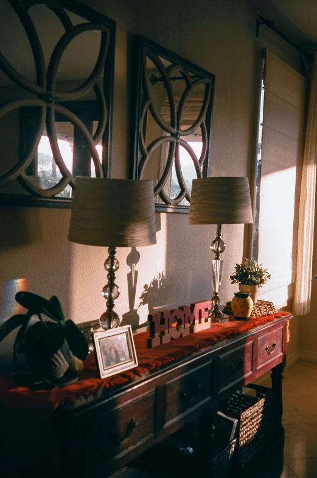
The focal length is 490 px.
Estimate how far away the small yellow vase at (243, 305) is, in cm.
247.3
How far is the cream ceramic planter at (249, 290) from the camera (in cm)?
270.9
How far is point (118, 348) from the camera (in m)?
1.602
